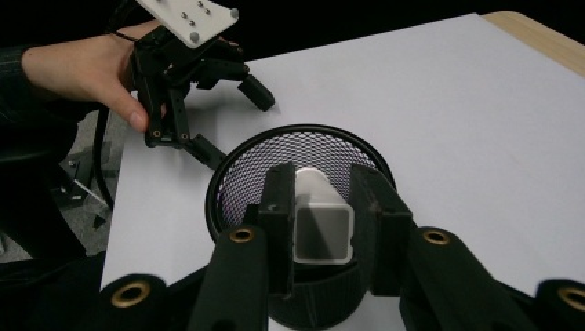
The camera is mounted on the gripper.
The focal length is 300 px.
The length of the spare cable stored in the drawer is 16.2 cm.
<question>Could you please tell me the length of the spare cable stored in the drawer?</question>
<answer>16.2 cm</answer>
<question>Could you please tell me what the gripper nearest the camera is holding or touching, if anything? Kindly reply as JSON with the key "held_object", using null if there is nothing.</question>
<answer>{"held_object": "white object with a squarish end"}</answer>
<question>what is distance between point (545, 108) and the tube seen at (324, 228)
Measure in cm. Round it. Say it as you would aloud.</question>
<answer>thirty-four centimetres</answer>
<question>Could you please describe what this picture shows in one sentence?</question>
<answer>A black gripper holds a white object with a squarish end over a black mesh cup on a white surface, while a person's hand holds another black gripper device nearby.</answer>
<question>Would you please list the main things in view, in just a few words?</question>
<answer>Grippers, mesh cup, white object, hand, white tabletop</answer>
